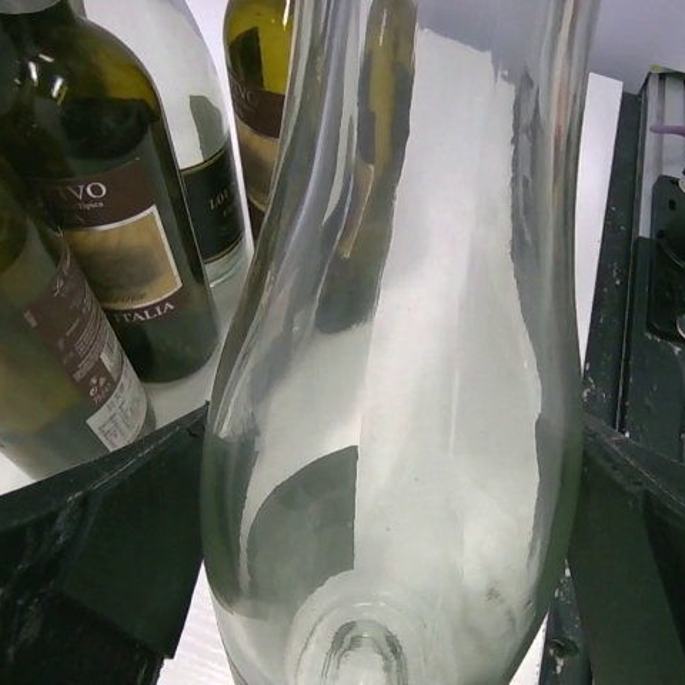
Q1. Is the wine bottle @ (177, 63) closer to the image's right edge than to its left edge?
A1. No.

Q2. Would a leftward sideways sweep of the gripper, in the camera's view, be the direction that could clip the label @ (104, 213)?
A2. Yes.

